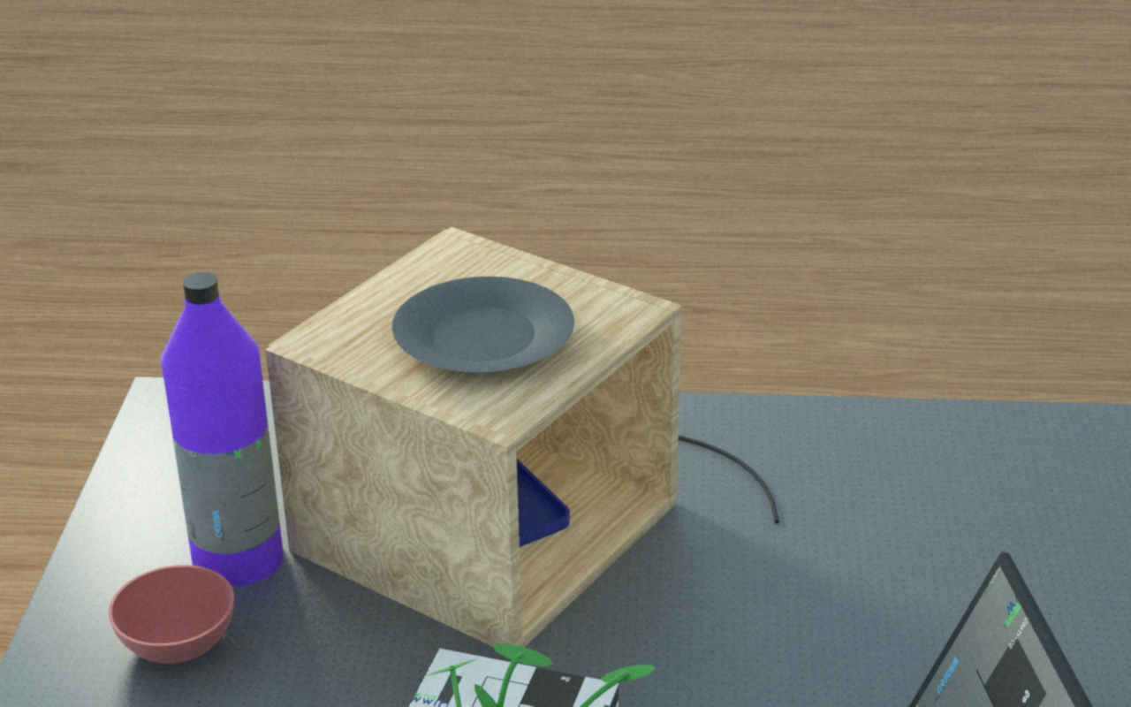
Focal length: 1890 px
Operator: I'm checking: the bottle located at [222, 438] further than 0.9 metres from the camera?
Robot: yep
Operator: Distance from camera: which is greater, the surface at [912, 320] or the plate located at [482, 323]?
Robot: The surface at [912, 320], I'd say.
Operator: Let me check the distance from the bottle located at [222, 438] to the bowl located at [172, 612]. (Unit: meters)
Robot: My estimate is 0.18 metres.
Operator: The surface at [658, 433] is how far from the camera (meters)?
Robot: It's roughly 1.84 metres from the lens.
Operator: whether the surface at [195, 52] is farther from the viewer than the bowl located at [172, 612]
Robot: yep
